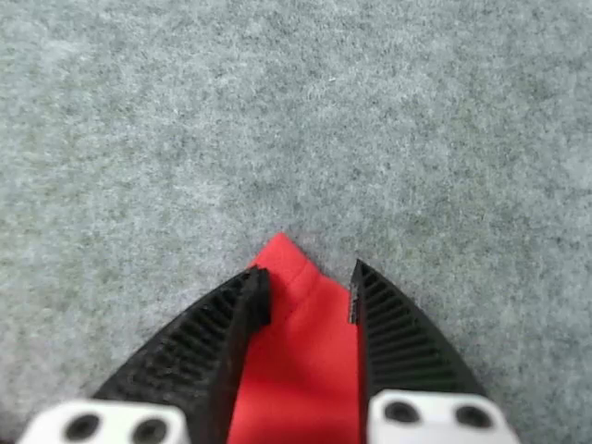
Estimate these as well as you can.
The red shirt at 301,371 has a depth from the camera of thirteen centimetres.
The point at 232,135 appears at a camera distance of fifteen centimetres.
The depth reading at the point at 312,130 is fifteen centimetres.
